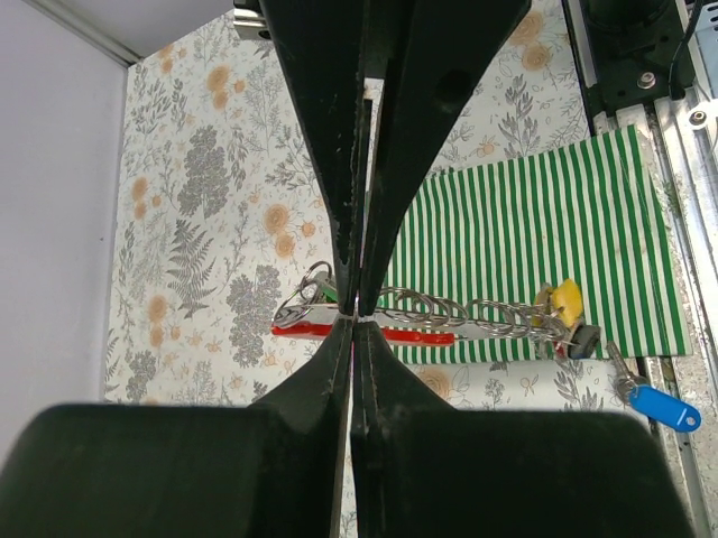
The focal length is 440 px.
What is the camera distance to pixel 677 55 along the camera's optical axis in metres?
0.37

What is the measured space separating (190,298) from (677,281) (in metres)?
0.56

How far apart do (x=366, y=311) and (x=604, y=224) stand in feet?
1.06

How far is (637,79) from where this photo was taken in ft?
1.26

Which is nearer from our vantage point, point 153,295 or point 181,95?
point 153,295

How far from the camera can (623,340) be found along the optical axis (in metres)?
0.36

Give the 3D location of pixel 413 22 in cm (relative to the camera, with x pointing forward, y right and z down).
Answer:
(7.6, 0.9, -4.4)

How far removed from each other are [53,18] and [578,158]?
0.85 metres

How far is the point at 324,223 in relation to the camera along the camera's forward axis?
528mm

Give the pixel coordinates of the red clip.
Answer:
(387,334)

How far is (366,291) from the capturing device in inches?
5.26

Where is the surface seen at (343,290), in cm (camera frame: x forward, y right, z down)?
(13.2, -0.5, 0.5)

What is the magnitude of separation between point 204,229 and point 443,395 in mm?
406

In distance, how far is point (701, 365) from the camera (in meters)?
0.34

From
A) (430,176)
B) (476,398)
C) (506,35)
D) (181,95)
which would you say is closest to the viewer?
(506,35)

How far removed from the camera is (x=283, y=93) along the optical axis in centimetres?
60.2

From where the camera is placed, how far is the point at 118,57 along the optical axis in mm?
814

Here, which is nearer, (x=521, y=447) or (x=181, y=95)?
(x=521, y=447)
